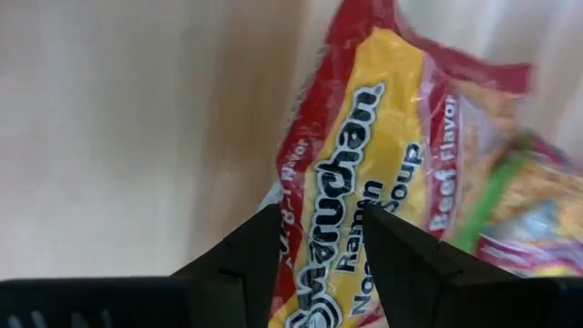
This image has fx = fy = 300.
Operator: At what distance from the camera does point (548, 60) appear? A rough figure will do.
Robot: 6 inches
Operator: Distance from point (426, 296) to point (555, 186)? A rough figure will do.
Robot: 6 inches
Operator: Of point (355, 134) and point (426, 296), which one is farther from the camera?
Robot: Point (355, 134)
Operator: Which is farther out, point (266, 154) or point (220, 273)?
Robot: Point (266, 154)
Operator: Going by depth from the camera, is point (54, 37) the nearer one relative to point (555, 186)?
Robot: Yes
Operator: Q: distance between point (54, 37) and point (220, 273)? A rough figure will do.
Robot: 4 inches
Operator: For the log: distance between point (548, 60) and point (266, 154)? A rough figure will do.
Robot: 6 inches
